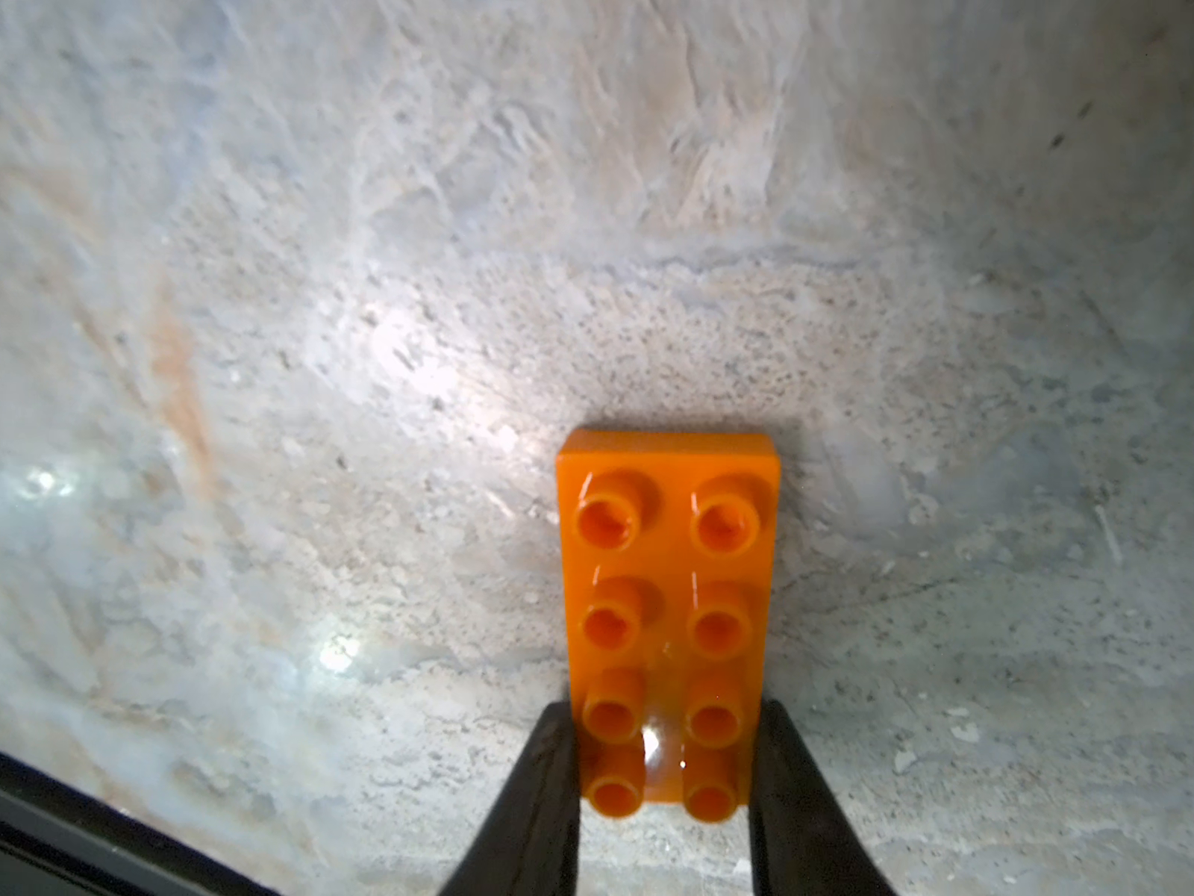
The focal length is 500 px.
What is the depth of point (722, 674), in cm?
8.1
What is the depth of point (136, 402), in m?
0.079
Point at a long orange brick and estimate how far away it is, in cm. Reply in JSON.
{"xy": [670, 605], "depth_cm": 7.7}
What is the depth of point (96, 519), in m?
0.086
